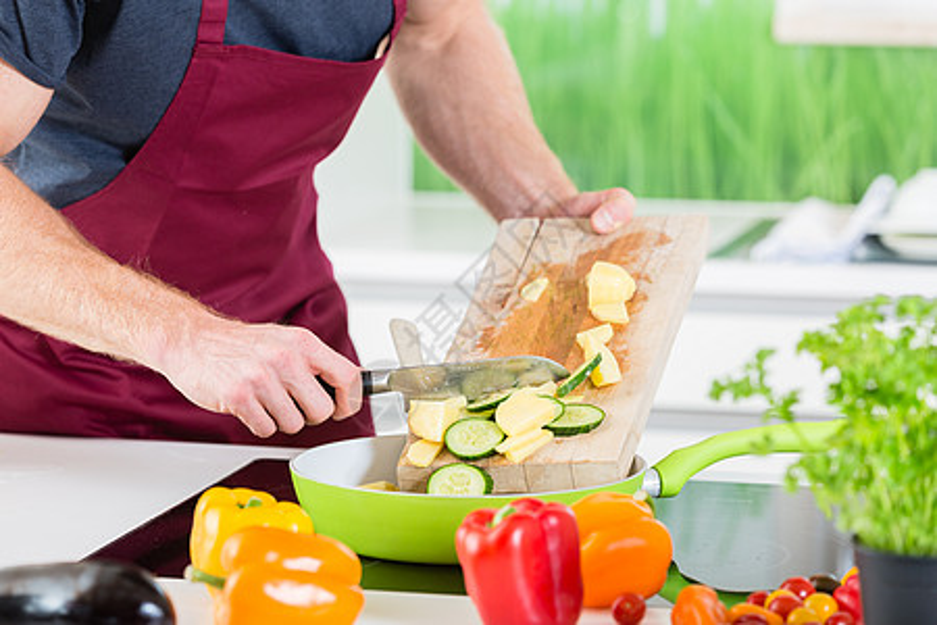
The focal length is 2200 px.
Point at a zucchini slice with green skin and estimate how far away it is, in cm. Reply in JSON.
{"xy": [459, 480], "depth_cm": 164.1}
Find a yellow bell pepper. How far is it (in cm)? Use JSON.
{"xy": [236, 517], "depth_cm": 153.5}
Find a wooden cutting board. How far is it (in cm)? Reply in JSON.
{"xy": [561, 323], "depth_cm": 196.0}
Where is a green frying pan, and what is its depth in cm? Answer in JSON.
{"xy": [444, 513], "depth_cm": 155.9}
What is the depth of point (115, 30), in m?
1.858
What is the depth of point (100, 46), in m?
1.874
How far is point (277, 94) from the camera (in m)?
1.985
